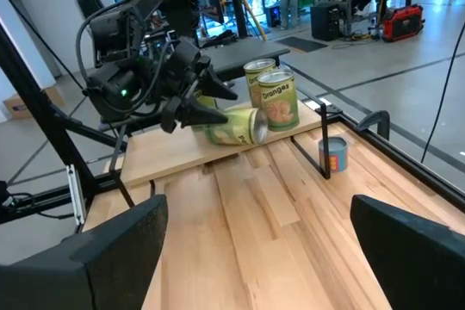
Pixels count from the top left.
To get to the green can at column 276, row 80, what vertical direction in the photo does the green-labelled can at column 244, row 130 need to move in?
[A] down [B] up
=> B
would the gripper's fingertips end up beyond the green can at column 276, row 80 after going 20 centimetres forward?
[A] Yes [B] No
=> B
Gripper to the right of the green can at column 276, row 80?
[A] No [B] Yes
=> A
